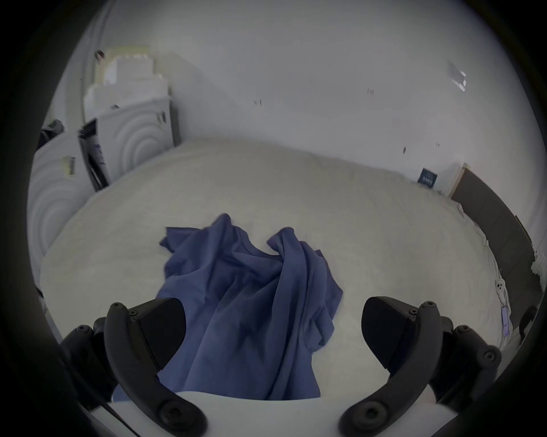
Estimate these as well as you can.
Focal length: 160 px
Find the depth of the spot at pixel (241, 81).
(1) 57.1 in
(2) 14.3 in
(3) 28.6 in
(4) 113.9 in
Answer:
(3) 28.6 in
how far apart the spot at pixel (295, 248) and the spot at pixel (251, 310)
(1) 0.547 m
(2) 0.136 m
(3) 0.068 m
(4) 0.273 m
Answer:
(2) 0.136 m
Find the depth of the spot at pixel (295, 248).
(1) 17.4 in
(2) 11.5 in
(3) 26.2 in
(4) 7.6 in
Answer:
(2) 11.5 in
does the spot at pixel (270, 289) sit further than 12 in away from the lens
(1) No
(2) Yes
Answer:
(1) No
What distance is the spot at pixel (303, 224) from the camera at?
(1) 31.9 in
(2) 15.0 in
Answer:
(2) 15.0 in
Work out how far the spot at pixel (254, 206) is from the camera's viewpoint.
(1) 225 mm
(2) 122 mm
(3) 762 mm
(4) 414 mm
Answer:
(4) 414 mm
